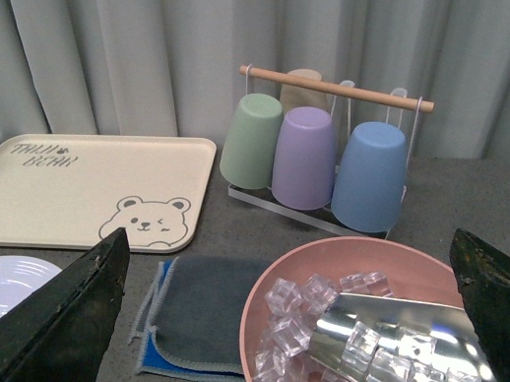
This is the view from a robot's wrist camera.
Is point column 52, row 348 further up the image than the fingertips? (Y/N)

N

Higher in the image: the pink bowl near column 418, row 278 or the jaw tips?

the jaw tips

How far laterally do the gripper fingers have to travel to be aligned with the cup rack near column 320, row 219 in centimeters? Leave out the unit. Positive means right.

+8.4

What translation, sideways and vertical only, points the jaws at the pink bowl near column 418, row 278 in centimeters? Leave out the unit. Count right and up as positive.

+14.2, -20.2

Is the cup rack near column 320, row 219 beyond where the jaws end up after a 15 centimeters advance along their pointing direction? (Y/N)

Y

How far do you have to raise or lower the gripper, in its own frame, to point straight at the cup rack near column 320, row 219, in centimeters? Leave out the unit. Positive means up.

-26.6

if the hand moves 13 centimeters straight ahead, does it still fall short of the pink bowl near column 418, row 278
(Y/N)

Y

